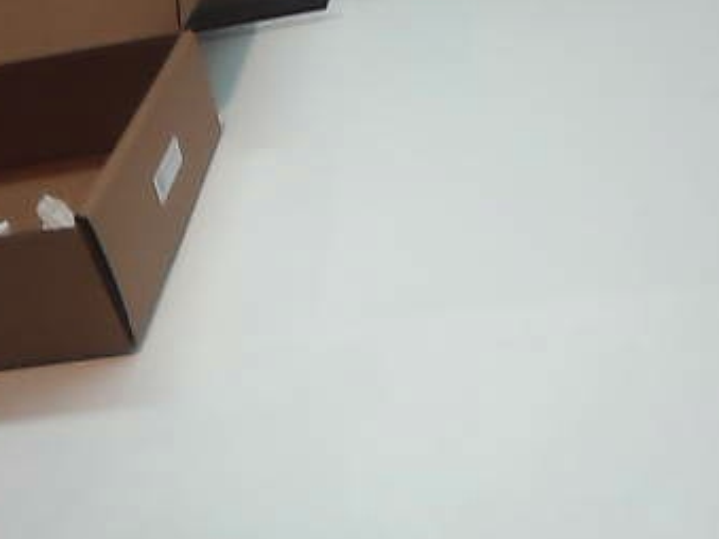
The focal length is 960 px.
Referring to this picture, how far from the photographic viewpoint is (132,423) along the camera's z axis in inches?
13.31

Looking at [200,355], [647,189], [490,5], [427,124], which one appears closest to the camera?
[200,355]

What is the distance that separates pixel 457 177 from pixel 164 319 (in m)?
0.14

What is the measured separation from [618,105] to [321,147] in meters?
0.14

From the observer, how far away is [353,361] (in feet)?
1.12

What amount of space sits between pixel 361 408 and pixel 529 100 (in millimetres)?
216

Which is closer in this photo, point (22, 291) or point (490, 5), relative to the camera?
point (22, 291)

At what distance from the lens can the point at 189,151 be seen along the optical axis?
0.46 m

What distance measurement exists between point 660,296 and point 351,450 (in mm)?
120

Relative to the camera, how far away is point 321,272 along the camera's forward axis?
1.279ft

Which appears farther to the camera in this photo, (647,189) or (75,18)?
(75,18)

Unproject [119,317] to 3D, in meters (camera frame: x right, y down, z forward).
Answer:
(-0.090, 0.018, 0.360)

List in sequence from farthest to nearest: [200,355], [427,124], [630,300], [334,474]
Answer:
[427,124]
[200,355]
[630,300]
[334,474]

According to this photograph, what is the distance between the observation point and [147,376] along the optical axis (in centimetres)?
35.8

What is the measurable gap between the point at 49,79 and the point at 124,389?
0.22 meters

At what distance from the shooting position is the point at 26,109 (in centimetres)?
51.4

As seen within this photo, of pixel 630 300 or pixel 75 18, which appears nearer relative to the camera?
pixel 630 300

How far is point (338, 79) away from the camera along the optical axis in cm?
54.5

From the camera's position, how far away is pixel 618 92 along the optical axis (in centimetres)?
46.0

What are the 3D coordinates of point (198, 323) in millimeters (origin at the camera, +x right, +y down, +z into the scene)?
(-64, 21, 378)

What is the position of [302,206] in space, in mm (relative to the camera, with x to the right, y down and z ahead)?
(-26, -28, 436)

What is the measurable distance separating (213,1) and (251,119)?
223 mm

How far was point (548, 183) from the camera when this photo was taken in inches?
16.05
